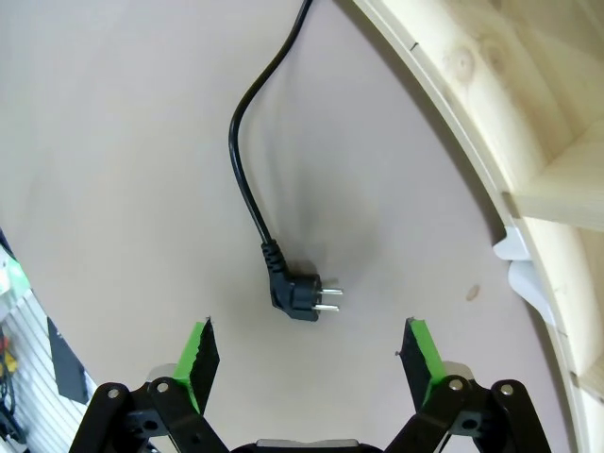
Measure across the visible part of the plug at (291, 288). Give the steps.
Real span ≈ 3.2 cm
Edges: (277, 308), (303, 273)
Span in pixels = sqrt((303 - 277)^2 + (308 - 273)^2) = 44 px
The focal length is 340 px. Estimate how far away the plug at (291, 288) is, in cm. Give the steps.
Distance = focal length * real span / span in pixels = 340 * 3.2 / 44 = 24.7 cm
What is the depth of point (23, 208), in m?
0.27
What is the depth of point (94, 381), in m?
0.29
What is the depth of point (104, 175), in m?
0.26
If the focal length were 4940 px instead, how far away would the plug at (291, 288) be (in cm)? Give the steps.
Distance = focal length * real span / span in pixels = 4940 * 3.2 / 44 = 359.3 cm
